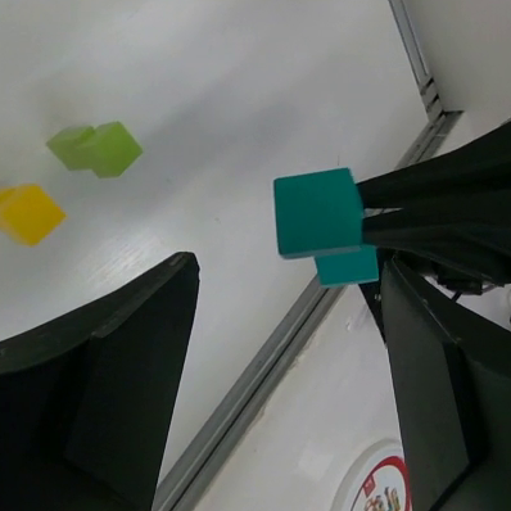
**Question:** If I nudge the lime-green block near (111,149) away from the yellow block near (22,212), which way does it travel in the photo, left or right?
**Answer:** right

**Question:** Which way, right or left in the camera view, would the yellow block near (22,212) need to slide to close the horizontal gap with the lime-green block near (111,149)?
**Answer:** right

